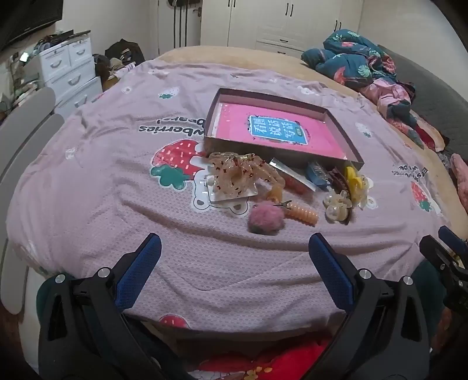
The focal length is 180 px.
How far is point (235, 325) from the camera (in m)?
0.144
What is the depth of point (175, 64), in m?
0.611
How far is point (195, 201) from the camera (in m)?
0.226
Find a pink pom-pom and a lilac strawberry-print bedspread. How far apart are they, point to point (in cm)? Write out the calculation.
Pink pom-pom: at (267, 217), depth ≈ 19.5 cm
Lilac strawberry-print bedspread: at (122, 172), depth ≈ 24.1 cm
Gap across the image ≈ 21.7 cm
Depth gap = 24.1 - 19.5 = 4.6 cm
Total distance = √(gap across the image² + depth gap²) = √(21.7² + 4.6²) = 22.2 cm
